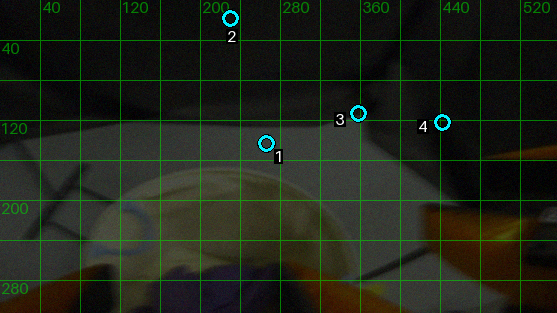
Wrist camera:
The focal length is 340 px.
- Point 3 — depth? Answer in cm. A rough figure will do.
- 119 centimeters
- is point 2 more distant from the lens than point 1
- no
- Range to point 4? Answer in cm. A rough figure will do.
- 110 centimeters
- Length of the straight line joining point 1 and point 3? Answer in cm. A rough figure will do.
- 38 centimeters
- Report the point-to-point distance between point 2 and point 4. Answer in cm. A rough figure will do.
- 84 centimeters
